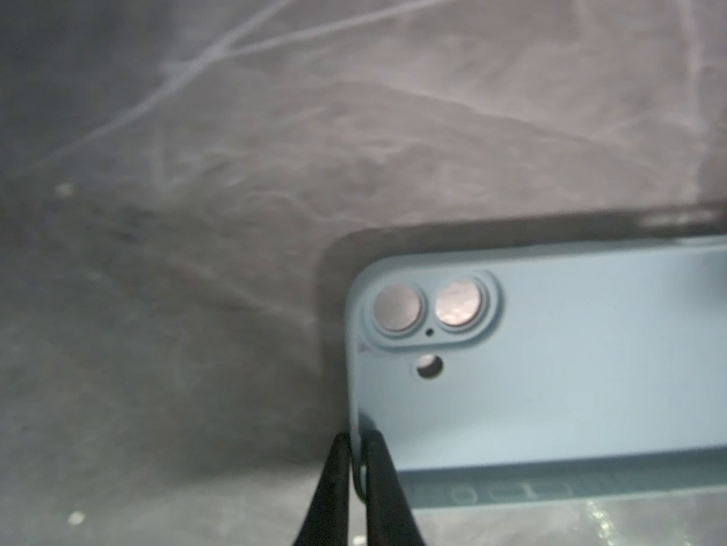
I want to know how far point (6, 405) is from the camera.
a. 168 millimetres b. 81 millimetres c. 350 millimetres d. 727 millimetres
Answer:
b
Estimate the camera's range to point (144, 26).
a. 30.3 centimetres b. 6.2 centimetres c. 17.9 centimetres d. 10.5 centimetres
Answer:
b
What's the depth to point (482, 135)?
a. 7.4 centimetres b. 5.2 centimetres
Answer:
a
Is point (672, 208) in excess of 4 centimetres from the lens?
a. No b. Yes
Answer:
b
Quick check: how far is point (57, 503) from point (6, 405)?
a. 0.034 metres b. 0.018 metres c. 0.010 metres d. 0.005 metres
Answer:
a
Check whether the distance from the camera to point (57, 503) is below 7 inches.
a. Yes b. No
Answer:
a
